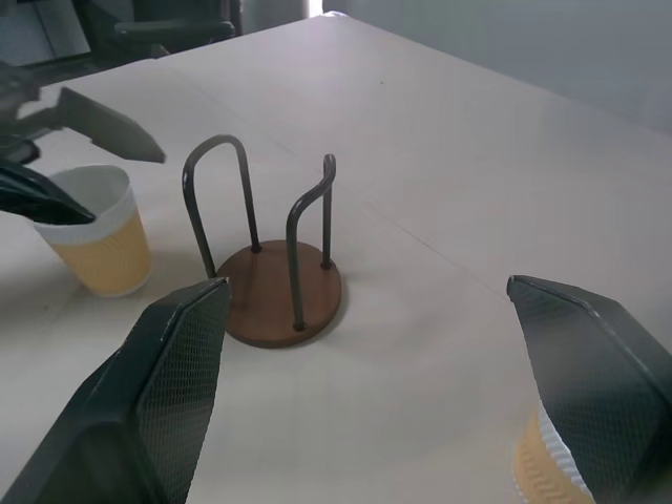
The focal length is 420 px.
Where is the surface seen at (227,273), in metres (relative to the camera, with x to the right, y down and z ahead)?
(-0.084, 0.018, 0.336)

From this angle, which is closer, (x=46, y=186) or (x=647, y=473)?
(x=647, y=473)

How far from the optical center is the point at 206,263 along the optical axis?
1.029ft

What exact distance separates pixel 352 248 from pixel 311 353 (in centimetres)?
10.8

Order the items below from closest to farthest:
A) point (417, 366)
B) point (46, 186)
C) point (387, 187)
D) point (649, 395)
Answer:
point (649, 395)
point (46, 186)
point (417, 366)
point (387, 187)

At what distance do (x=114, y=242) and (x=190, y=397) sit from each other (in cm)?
25.7

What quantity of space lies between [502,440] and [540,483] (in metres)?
0.032

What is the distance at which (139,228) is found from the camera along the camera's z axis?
1.020 ft

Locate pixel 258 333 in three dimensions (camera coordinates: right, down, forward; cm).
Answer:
(-5.2, 5.9, 29.6)

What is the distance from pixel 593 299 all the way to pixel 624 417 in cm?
2.2

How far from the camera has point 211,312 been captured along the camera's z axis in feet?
0.288

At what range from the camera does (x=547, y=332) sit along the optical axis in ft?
0.278

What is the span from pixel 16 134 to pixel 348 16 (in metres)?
0.817

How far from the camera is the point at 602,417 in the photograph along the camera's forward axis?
69 mm

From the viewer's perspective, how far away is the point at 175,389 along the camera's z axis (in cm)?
6.8

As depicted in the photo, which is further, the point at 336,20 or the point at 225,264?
the point at 336,20

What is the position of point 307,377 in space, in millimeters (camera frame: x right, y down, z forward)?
(-16, 85, 279)

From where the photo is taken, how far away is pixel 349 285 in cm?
33.4

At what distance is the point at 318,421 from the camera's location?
0.258m

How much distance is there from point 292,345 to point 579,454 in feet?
0.774

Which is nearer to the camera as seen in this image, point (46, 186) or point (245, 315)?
point (46, 186)

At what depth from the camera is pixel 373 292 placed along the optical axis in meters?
0.330

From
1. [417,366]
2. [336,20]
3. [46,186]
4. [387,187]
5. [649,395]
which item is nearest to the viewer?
[649,395]
